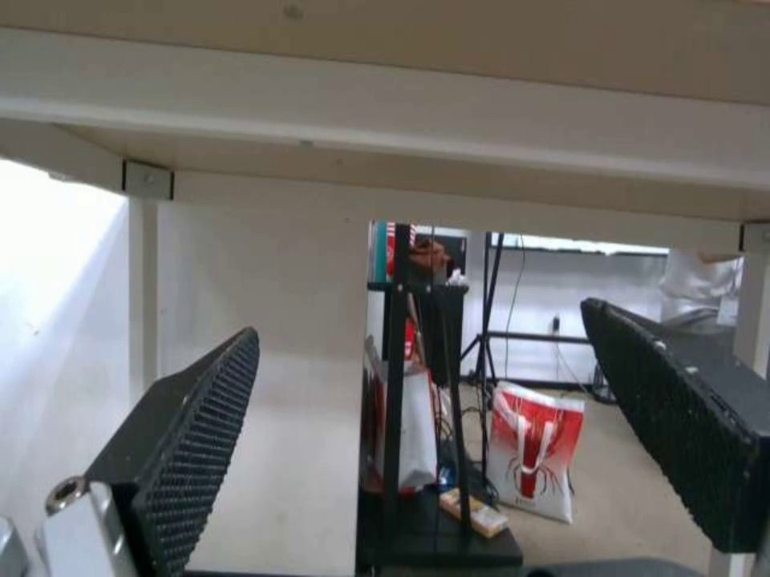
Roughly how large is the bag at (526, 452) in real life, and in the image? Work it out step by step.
Real size ≈ 26.6 cm
Endpoints: (489, 448), (572, 457)
Apparent size = √((572 - 489)² + (457 - 448)²) = 83 px
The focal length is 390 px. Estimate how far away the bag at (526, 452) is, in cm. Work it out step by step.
Depth = focal length · real size / apparent size = 390 · 26.6 / 83 = 125.0 cm
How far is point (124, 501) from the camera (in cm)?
6.6
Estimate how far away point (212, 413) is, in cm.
8.7
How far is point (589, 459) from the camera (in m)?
1.804
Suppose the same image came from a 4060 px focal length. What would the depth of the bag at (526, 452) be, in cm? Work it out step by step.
Depth = focal length · real size / apparent size = 4060 · 26.6 / 83 = 1301.2 cm
